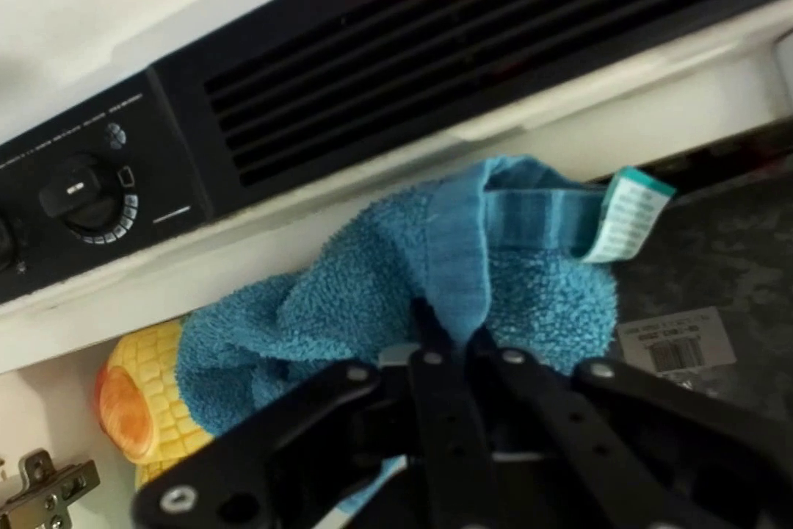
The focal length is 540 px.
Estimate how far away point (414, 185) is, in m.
0.173
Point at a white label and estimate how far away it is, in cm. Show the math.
Position in the image: (676, 342)
Edges: (670, 314), (681, 370)
Size in the image = √((681 − 670)² + (370 − 314)²) = 57 px
Real size ≈ 3.1 cm
Depth = focal length × real size ÷ size in the image = 540 × 3.1 ÷ 57 = 29.4 cm
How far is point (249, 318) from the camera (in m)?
0.176
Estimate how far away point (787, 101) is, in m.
0.148
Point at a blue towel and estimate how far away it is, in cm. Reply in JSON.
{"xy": [471, 243], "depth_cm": 14.7}
